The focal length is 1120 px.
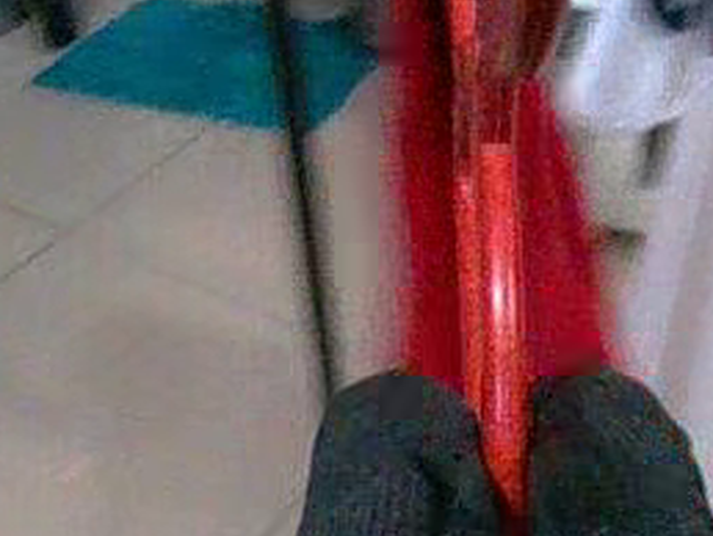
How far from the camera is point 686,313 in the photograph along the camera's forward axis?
64.9 centimetres

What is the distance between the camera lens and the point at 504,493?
3.17 inches

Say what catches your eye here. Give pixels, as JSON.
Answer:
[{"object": "red hanger", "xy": [501, 263]}]

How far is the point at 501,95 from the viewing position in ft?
0.32

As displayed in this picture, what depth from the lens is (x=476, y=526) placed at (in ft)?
0.23

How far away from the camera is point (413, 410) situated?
0.08 m
